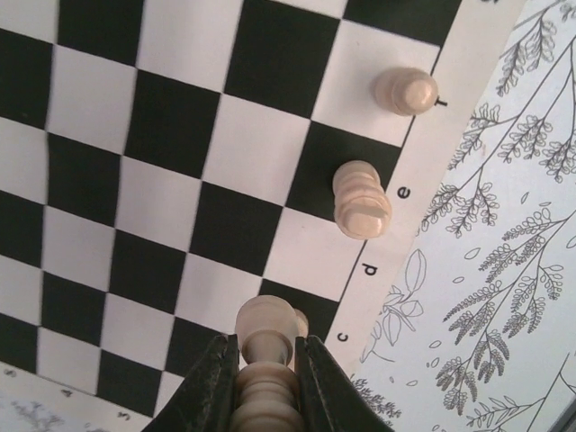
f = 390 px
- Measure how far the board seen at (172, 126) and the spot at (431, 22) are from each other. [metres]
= 0.106
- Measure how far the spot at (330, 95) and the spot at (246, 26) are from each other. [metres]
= 0.041
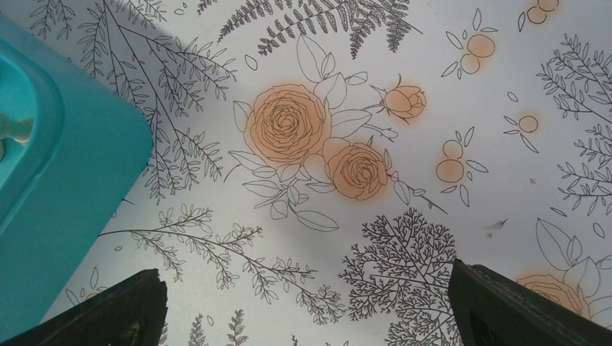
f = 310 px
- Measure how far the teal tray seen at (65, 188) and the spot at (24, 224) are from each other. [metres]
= 0.017
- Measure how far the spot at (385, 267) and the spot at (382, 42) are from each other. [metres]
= 0.108
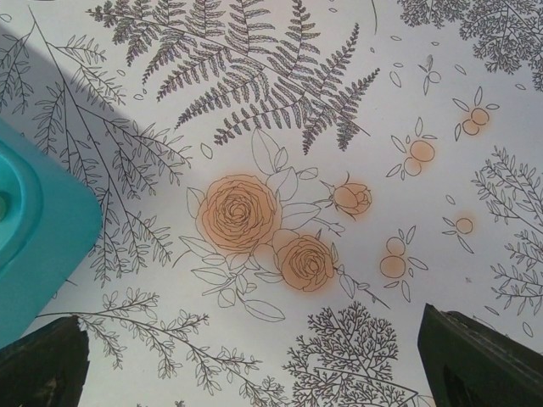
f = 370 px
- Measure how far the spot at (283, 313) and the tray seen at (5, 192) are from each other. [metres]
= 0.150
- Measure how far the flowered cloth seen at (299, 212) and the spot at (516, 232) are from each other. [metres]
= 0.110
